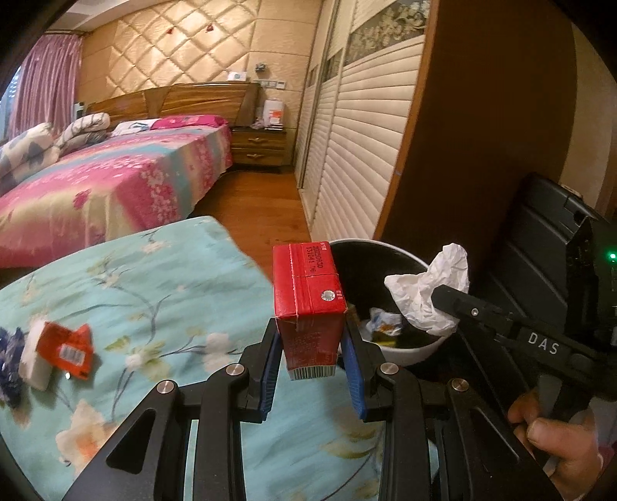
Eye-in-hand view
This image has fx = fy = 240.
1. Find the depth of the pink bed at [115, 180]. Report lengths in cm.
48.1 cm.
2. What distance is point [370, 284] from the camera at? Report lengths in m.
0.358 m.
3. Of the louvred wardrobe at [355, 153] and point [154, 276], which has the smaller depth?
Point [154, 276].
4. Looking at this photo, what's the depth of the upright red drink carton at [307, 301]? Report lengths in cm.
10.0 cm.
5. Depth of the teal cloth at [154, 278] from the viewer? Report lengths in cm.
25.7 cm.
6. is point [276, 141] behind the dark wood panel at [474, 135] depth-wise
Yep.
